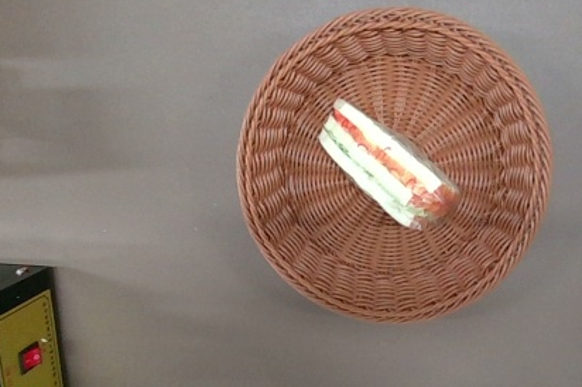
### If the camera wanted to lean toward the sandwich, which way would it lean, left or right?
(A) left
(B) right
B

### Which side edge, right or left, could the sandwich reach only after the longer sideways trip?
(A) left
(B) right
A

